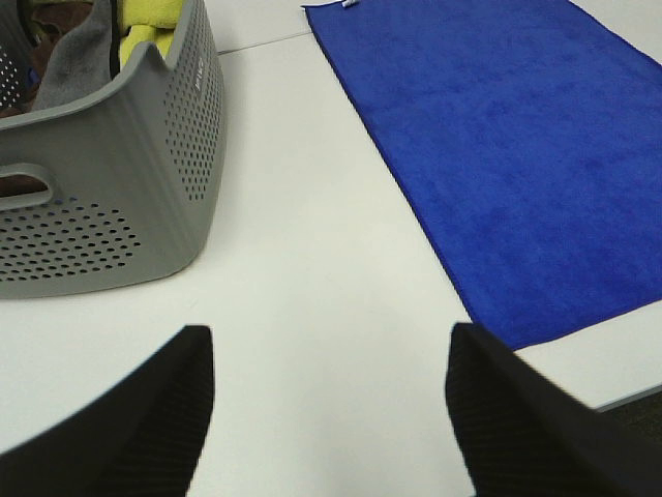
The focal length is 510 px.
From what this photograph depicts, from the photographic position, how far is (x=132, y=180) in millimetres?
366

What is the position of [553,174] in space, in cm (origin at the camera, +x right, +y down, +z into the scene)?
(21.5, -4.9, 49.1)

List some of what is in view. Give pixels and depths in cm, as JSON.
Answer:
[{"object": "towel", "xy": [507, 155], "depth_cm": 51.4}, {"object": "yellow-green cloth", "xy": [155, 21], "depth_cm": 50.0}]

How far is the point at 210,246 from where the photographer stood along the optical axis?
47.9cm

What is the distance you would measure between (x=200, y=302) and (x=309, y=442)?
154 millimetres

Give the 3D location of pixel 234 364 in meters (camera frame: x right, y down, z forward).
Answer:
(-0.074, 0.108, 0.399)

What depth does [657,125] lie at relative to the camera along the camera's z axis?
520mm

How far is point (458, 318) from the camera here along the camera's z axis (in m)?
0.40

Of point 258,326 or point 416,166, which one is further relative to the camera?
point 416,166

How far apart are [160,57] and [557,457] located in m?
0.37

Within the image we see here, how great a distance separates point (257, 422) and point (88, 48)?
0.38 metres

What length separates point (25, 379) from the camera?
0.41 metres

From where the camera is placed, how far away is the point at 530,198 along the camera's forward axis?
47.5cm

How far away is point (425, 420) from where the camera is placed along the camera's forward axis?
356 millimetres

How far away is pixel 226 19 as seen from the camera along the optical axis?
75.8cm

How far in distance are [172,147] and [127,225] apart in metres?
0.07

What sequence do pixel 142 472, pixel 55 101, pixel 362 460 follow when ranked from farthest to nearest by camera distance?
pixel 55 101, pixel 362 460, pixel 142 472

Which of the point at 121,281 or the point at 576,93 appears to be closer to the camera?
the point at 121,281
